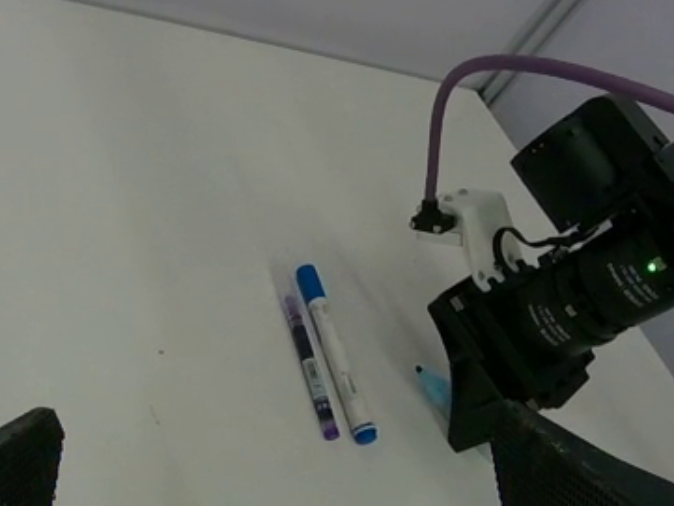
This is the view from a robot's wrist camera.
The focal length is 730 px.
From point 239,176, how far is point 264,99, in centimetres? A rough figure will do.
It's about 13 centimetres.
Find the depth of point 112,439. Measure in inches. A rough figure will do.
Looks like 15 inches.
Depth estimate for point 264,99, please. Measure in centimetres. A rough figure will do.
69 centimetres.
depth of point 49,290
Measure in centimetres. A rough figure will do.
Somewhere near 42 centimetres.
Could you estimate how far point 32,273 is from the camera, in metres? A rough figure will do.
It's about 0.43 metres away.
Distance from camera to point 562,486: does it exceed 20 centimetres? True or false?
false
